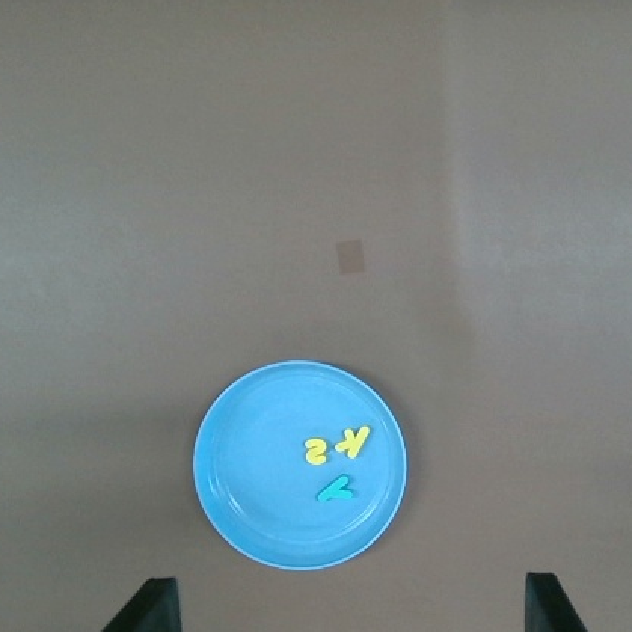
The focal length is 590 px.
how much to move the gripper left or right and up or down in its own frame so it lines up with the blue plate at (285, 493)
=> Aligning the claw with the blue plate at (285, 493) in the tool frame takes 93 mm to the left and 96 mm down.
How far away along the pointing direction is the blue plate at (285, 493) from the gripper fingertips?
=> Around 391 mm forward.
